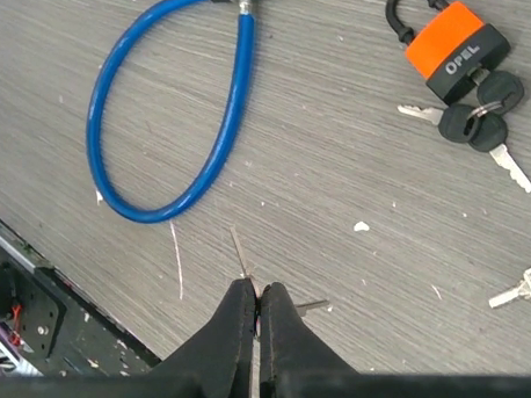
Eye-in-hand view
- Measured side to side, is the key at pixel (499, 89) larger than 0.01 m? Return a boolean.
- True
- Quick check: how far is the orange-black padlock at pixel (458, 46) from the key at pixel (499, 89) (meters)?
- Approximately 0.033 m
